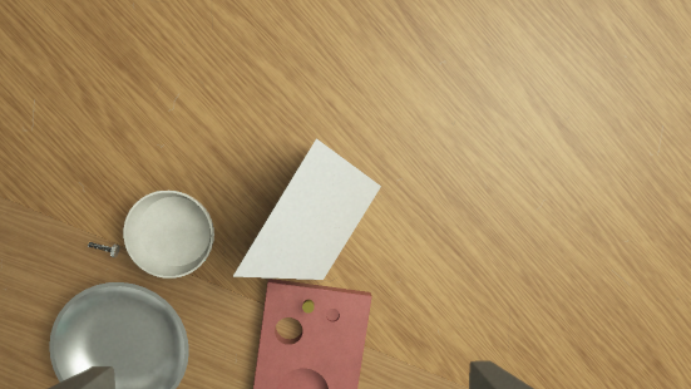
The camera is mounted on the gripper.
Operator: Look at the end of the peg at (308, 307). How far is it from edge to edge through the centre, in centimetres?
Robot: ~0.9 cm
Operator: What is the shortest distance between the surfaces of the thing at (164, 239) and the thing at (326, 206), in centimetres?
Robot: ~3.1 cm
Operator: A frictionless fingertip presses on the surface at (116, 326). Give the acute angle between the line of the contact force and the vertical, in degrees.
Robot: ~0°
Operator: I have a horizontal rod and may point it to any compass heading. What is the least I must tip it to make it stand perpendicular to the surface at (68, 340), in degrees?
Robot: ~48°
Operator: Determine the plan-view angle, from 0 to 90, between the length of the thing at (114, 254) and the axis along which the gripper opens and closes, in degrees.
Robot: ~16°
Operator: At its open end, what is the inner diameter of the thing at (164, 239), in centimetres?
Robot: ~5.9 cm
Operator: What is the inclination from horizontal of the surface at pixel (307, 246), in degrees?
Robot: ~66°
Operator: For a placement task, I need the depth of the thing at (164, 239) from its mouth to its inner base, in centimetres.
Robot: ~1.7 cm
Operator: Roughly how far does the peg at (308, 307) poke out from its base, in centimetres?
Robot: ~0.6 cm
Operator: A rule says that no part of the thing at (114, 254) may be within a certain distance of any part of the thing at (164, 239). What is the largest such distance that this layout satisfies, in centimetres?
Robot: ~1.4 cm
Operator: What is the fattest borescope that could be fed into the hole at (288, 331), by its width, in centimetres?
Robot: ~2.1 cm
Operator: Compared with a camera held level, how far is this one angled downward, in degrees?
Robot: ~86°
